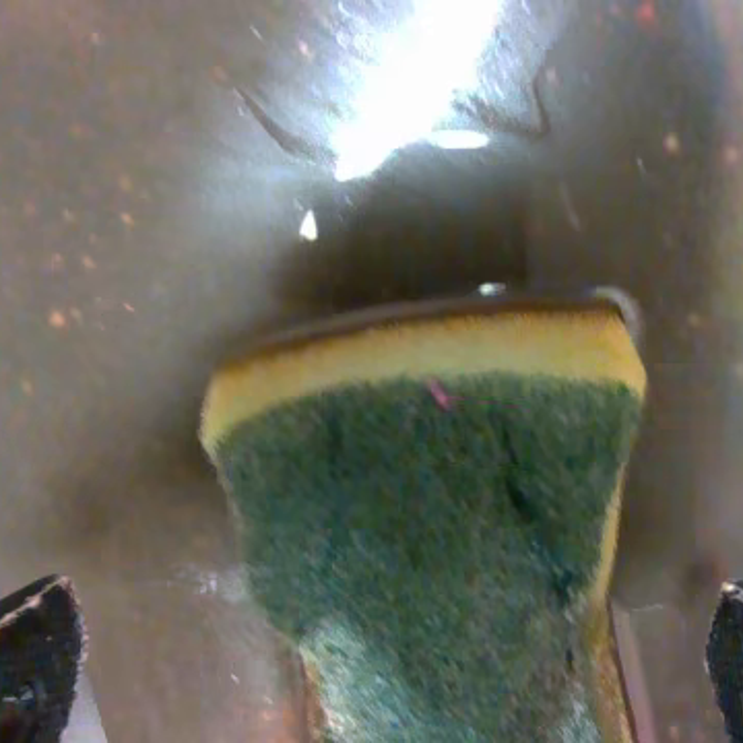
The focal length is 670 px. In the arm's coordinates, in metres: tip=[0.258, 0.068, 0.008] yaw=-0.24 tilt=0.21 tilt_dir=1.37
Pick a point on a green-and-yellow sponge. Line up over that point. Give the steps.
Green-and-yellow sponge: at (430, 498)
Spot straight below the gripper: (391, 614)
Error right in the image ≈ 0.005 m
Error up in the image ≈ 0.022 m
Image right, in the arm's axes = (cos(yaw), sin(yaw)) = (cos(-0.24), sin(-0.24)) = (0.971, -0.238)
Image up, in the arm's axes = (-sin(yaw), cos(yaw)) = (0.238, 0.971)
Move = error right · image right + error up · image up = 0.005 · (0.971, -0.238) + 0.022 · (0.238, 0.971) = (0.010, 0.020) m
Target = tip + move = (0.258, 0.068) + (0.010, 0.020) = (0.268, 0.088) m
Length of the move = √(0.010² + 0.020²) = 0.022 m
Lined up already (within 0.02 m)? 0.022 ≥ 0.02, so no
